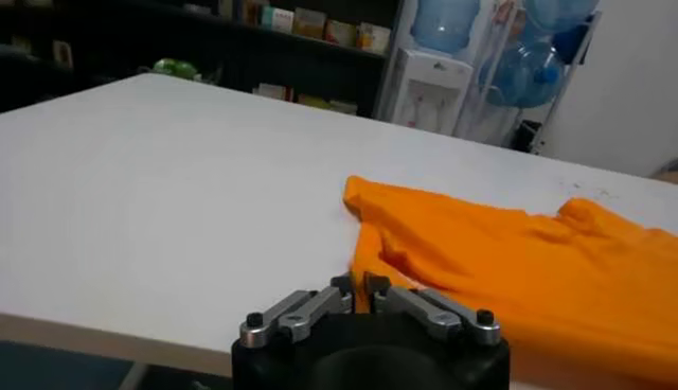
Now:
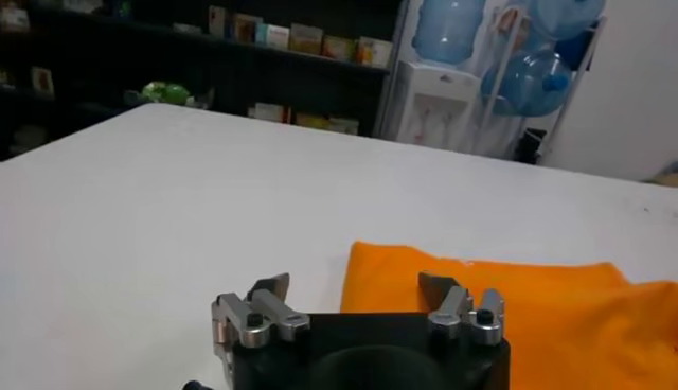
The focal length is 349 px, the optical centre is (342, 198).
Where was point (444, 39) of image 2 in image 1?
[441, 28]
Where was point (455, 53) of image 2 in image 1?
[451, 42]
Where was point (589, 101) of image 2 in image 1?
[587, 95]
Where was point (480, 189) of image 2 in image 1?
[425, 159]
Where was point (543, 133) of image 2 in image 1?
[538, 125]
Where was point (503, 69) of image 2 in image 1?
[497, 59]
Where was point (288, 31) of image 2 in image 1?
[293, 15]
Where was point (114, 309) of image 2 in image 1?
[94, 208]
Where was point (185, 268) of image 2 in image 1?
[151, 190]
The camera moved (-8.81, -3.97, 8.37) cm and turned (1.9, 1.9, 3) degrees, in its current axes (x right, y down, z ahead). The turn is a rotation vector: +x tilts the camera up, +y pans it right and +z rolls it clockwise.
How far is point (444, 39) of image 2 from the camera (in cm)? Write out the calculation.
Same point in image 1: (441, 28)
Lens distortion: small
With the camera's turn undone = (441, 28) rotated by (-1.9, -1.9, -3) degrees = (419, 39)
Parallax in x = 419 - 444 = -25 px
Pixels from centre = 419 - 342 = 77 px
Depth = (focal length * move right - pixels from centre * move ahead) / parallax = (349 * (-8.81) - 77 * 8.37) / (-25) = (-3074.69 - 644.49) / (-25) = -3719.18 / (-25) = 148.8 cm
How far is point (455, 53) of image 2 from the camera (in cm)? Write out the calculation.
Same point in image 1: (451, 42)
Lens distortion: small
With the camera's turn undone = (451, 42) rotated by (-1.9, -1.9, -3) degrees = (429, 52)
Parallax in x = 429 - 455 = -26 px
Pixels from centre = 429 - 342 = 87 px
Depth = (focal length * move right - pixels from centre * move ahead) / parallax = (349 * (-8.81) - 87 * 8.37) / (-26) = (-3074.69 - 728.19) / (-26) = -3802.88 / (-26) = 146.3 cm
